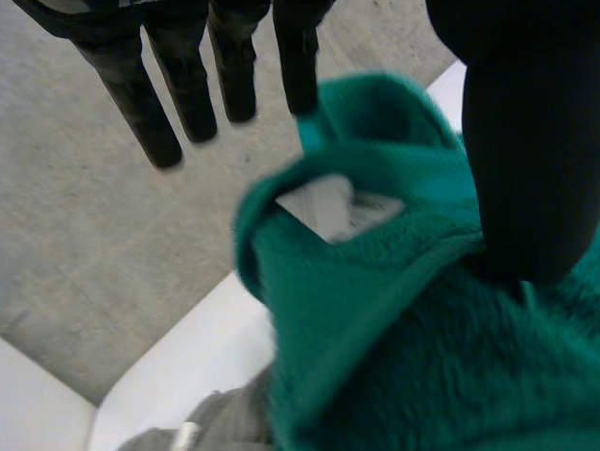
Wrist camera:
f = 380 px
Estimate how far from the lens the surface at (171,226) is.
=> ~19.5 in
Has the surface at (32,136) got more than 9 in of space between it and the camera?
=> yep
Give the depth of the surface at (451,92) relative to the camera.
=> ~19.7 in
